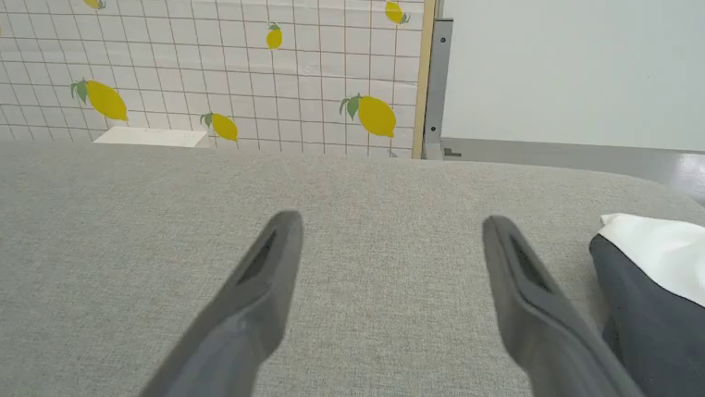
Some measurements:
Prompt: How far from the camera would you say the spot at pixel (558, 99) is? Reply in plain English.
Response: The spot at pixel (558, 99) appears at a camera distance of 104.7 cm.

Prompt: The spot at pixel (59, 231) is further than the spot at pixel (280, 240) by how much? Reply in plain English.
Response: Subtracting the depth of the spot at pixel (280, 240) from that of the spot at pixel (59, 231) gives 25.5 cm.

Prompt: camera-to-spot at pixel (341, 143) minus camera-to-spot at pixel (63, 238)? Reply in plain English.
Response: Compared with the spot at pixel (63, 238), the spot at pixel (341, 143) is farther from the lens by 65.6 cm.

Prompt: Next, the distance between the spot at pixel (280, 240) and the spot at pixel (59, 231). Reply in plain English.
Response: Taking depth into account, the spot at pixel (280, 240) and the spot at pixel (59, 231) are 32.8 cm apart.

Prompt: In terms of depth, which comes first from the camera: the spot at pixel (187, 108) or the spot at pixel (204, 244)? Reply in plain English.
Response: Between the spot at pixel (187, 108) and the spot at pixel (204, 244), the one that comes first in depth is the spot at pixel (204, 244).

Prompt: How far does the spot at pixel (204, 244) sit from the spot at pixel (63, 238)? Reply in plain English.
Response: The straight-line distance between the spot at pixel (63, 238) and the spot at pixel (204, 244) is 10.5 cm.

